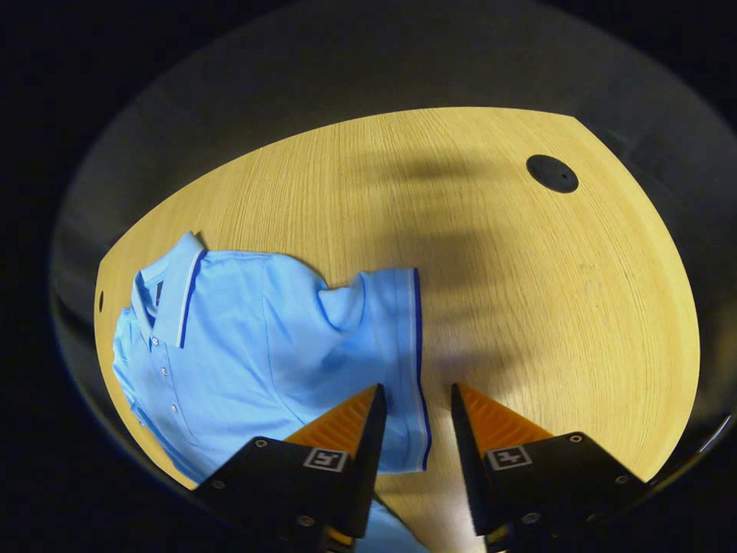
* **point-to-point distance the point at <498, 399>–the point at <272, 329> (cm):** 14.8
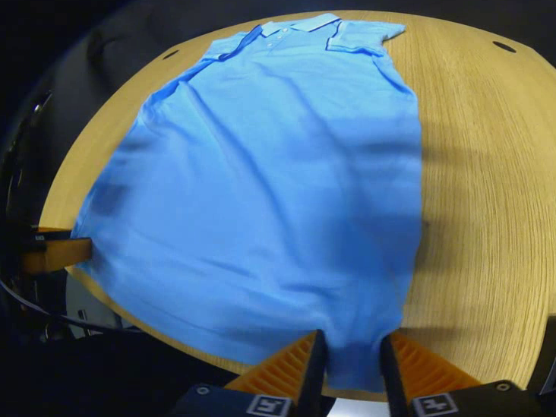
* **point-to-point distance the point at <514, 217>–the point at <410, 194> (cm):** 8.3
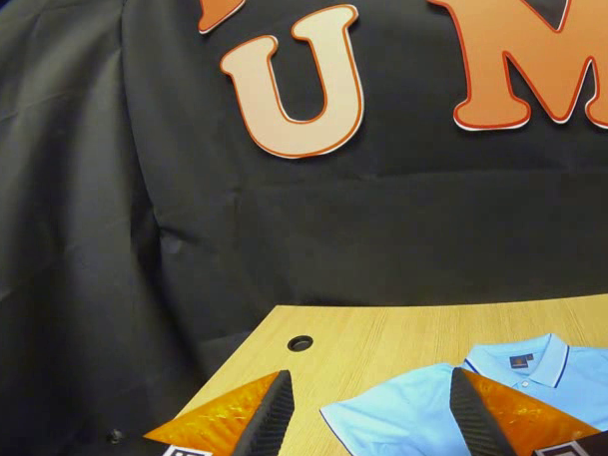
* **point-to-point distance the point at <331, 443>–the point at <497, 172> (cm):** 55.9
